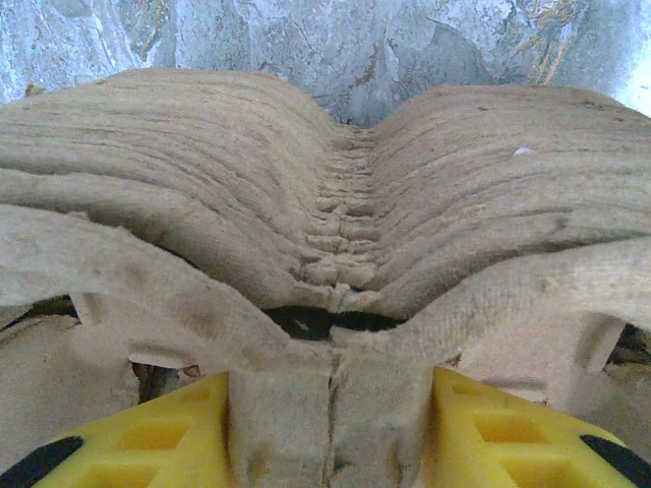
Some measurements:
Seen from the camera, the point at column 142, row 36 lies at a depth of 0.175 m.
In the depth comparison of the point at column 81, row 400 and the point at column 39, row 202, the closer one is the point at column 39, row 202.
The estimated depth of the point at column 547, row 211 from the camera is 0.065 m.
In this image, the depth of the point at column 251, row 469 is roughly 0.072 m.
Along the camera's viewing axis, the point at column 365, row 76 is 0.171 m out.
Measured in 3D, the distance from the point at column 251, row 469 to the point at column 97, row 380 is 0.077 m.
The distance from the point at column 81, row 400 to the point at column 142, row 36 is 0.151 m.
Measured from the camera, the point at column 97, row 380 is 0.123 m away.
